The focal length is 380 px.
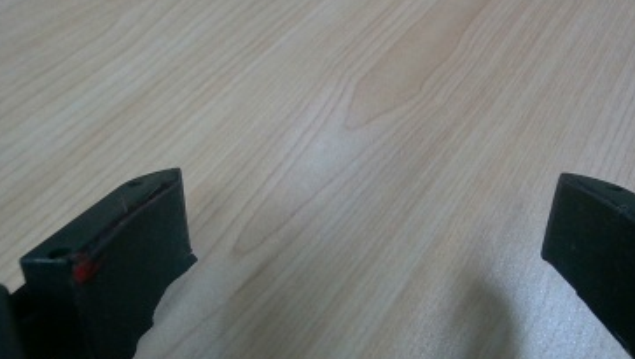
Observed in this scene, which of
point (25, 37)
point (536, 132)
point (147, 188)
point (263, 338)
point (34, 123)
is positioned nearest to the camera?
point (147, 188)

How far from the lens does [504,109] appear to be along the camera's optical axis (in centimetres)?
14.0

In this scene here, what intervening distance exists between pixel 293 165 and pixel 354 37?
0.07 m

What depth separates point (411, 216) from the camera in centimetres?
12.2

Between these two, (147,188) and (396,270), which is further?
(396,270)

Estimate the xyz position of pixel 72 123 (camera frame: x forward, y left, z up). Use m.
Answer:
(0.154, 0.098, 0.022)

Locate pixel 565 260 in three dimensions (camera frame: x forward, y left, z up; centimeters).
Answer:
(8.3, -5.5, -1.8)

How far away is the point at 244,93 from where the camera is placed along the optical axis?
0.15 m

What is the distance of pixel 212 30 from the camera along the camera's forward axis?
0.580ft

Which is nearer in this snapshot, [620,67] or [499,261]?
[499,261]

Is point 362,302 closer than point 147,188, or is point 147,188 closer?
point 147,188

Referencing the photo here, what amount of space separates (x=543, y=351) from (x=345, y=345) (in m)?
0.05

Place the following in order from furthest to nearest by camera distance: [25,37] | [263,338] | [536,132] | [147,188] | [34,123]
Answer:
[25,37], [34,123], [536,132], [263,338], [147,188]

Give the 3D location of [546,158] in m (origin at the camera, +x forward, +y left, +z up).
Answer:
(0.128, -0.080, 0.007)

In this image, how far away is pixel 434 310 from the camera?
4.21 inches

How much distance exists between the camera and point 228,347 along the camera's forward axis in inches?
4.20

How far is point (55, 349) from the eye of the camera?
0.06m

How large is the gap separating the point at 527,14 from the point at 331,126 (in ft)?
0.35

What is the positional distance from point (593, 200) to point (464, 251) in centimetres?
4.6

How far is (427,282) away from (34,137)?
156 millimetres

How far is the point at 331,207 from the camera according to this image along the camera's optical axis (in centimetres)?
12.6

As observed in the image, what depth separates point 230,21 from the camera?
0.18 m

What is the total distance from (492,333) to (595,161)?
0.235 ft
